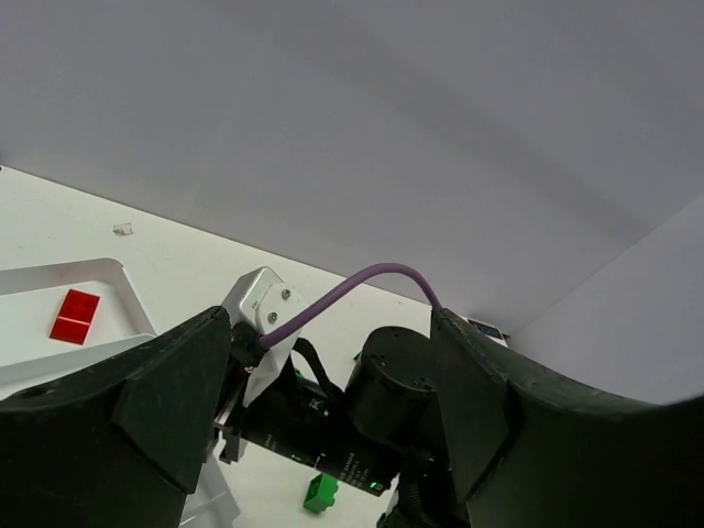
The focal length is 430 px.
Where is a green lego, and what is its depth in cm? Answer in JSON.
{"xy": [323, 486], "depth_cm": 46.9}
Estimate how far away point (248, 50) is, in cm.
50.8
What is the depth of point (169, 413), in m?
0.099
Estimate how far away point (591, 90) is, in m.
0.624
